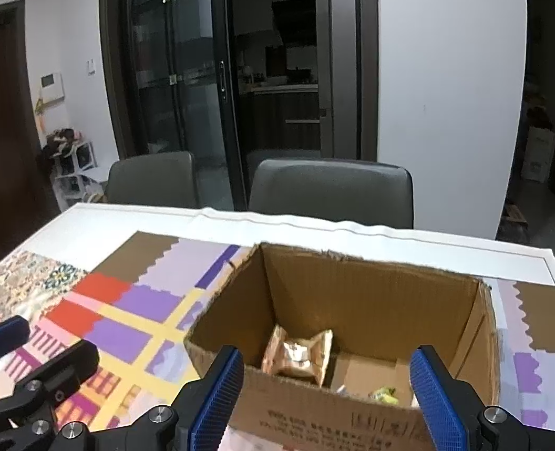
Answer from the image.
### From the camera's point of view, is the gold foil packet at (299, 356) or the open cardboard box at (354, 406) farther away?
the gold foil packet

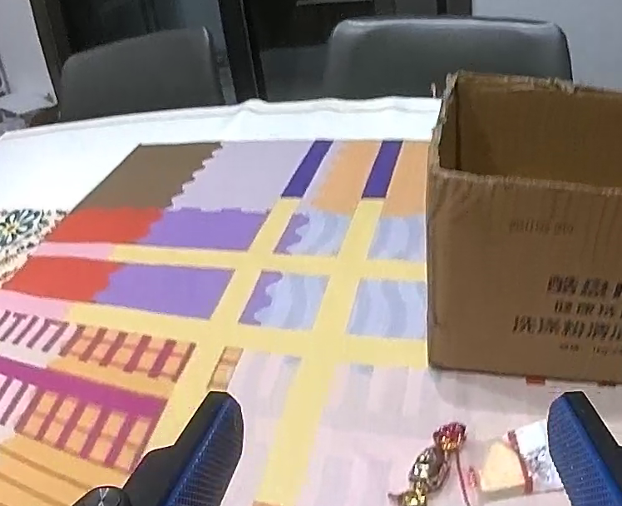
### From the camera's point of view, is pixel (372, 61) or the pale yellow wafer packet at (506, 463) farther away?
pixel (372, 61)

